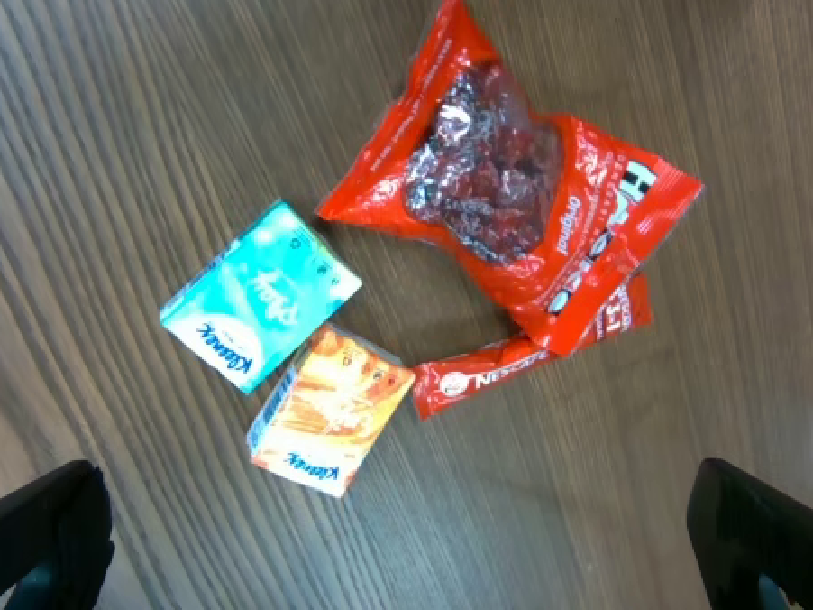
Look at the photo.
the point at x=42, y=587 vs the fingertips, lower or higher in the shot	lower
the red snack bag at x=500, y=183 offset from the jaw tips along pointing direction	18 cm
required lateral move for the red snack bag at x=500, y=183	right
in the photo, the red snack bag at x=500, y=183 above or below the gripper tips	above
